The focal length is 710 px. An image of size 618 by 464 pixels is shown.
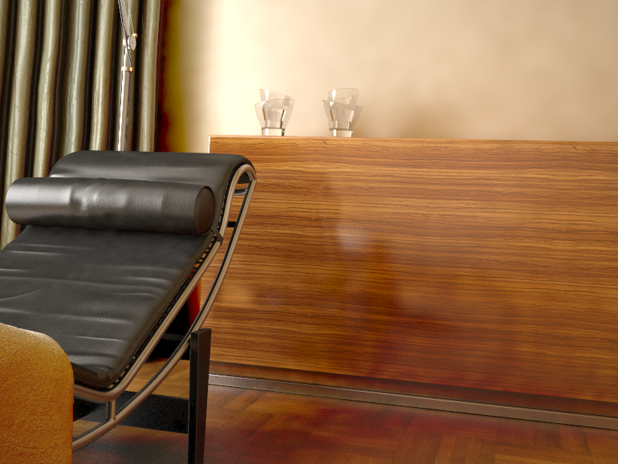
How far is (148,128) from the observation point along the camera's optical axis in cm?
289

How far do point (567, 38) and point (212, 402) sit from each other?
186cm

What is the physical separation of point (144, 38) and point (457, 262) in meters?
1.57

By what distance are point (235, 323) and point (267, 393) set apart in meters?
0.26

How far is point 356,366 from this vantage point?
247 cm

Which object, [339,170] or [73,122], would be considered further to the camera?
[73,122]

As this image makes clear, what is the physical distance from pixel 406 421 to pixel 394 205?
689 millimetres

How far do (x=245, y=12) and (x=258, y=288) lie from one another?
1239 millimetres

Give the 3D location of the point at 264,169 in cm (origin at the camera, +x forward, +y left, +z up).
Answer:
(254, 16, 22)

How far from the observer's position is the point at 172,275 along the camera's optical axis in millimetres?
1737

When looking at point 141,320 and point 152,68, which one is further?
point 152,68

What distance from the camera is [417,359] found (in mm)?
2406

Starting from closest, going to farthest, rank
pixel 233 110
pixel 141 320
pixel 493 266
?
pixel 141 320
pixel 493 266
pixel 233 110

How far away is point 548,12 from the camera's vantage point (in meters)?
2.66

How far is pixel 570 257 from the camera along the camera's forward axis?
88.8 inches

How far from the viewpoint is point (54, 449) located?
3.98 ft

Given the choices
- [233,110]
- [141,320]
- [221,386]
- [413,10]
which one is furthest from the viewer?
[233,110]

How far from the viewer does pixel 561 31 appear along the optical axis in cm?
265

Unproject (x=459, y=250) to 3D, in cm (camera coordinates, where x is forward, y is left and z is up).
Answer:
(235, -50, -6)

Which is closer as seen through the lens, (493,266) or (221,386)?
(493,266)

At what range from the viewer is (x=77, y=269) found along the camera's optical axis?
5.94ft

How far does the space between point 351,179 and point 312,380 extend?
71 cm

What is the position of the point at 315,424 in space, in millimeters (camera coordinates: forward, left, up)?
(2216, -20, -575)
